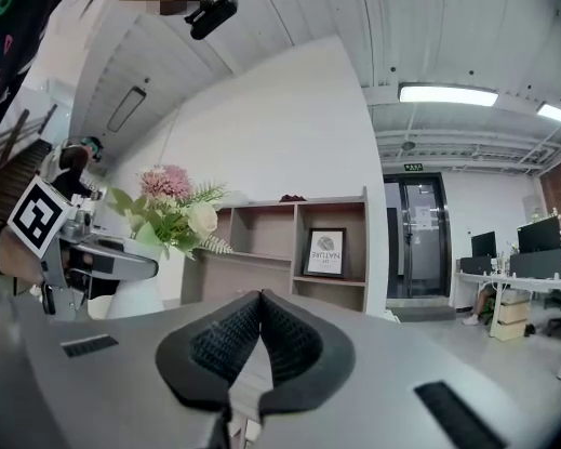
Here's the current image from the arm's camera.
The range from the camera to the flowers at (x=172, y=209) is seven inches.
Relative to the camera, the surface at (x=310, y=308) sits at a depth of three inches.
The actual distance between the surface at (x=246, y=354) and the flowers at (x=172, y=209) is close to seven inches.
The 3D distance between the surface at (x=178, y=215) and the surface at (x=268, y=325) comes to seven inches.
The range from the camera to the surface at (x=246, y=354) is three inches.
Looking at the surface at (x=112, y=253) and the surface at (x=292, y=318), the camera sits closer to the surface at (x=292, y=318).
The range from the camera to the surface at (x=178, y=215) is seven inches.
From the camera's viewpoint, the closer of the surface at (x=268, y=325) and the surface at (x=205, y=330) is the surface at (x=205, y=330).
